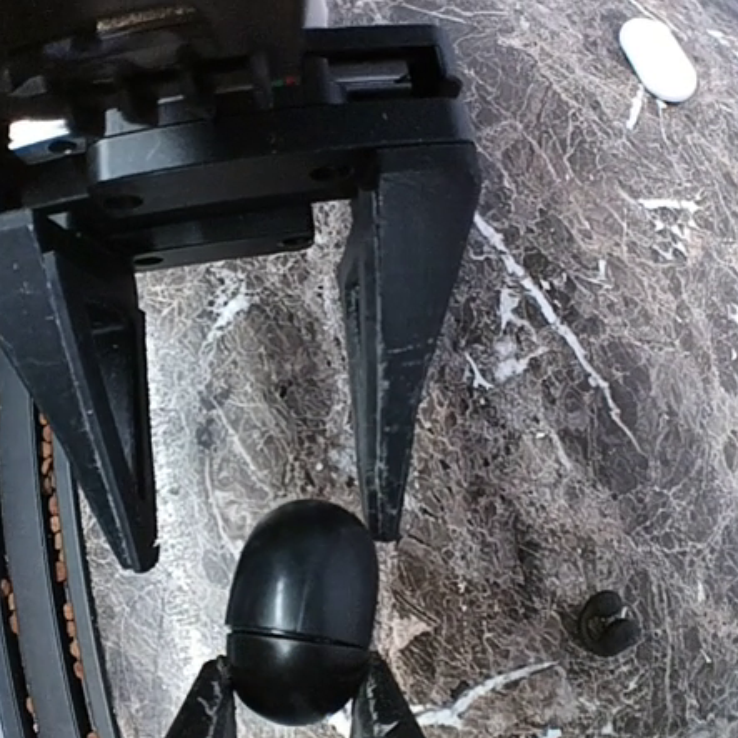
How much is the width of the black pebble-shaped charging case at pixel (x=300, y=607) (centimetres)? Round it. approx. 2 cm
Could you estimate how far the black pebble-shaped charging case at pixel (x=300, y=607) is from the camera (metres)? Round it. approx. 0.08 m
